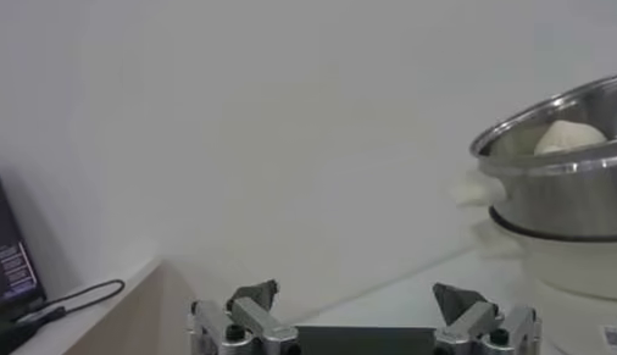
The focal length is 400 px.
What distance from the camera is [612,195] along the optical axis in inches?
10.59

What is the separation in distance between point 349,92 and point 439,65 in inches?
5.86

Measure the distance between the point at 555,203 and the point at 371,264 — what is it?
0.404 metres

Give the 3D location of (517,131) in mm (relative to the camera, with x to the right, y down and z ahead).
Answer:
(250, -55, 460)

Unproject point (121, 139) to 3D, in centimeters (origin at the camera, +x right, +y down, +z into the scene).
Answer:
(-30.1, -6.1, 67.5)

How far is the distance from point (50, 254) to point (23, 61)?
31.4 cm

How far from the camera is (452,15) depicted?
0.613 meters

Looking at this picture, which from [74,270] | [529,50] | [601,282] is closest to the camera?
[601,282]

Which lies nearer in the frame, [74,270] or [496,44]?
[496,44]

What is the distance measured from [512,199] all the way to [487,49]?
36.0 centimetres

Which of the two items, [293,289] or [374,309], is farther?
[293,289]

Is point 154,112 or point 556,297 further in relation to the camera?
point 154,112

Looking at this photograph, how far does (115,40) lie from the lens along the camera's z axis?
0.654 meters

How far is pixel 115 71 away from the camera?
0.661m

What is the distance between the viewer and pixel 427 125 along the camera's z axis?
0.640m

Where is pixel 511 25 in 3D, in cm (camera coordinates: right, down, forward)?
(31.8, -23.8, 60.8)

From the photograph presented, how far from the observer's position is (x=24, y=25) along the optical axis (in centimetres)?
65.9

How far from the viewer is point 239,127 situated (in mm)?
661

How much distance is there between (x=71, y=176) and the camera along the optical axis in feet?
2.259

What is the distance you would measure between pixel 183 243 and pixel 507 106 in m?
0.583

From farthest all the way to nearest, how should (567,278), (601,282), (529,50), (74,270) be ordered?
1. (74,270)
2. (529,50)
3. (567,278)
4. (601,282)

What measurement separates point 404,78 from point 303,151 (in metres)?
0.200

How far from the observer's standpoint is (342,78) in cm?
63.9
